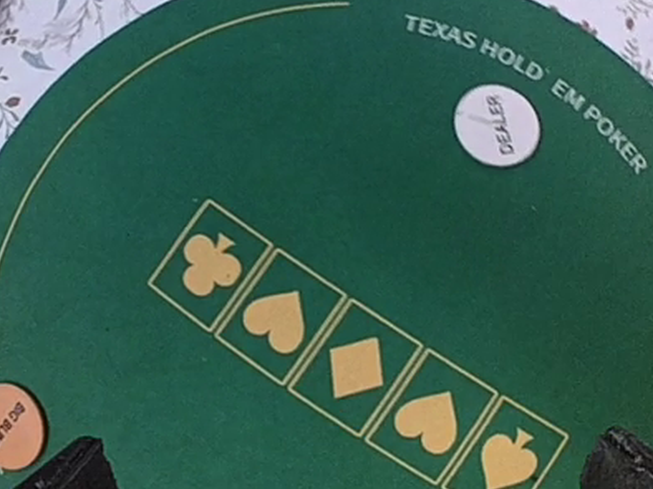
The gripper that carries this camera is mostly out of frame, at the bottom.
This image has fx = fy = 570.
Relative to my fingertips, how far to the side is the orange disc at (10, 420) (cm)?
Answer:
Close to 18.1 cm to the left.
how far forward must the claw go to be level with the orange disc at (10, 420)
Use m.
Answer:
About 0.112 m, forward only.
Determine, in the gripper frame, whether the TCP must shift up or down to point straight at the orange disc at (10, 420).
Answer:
Go down.
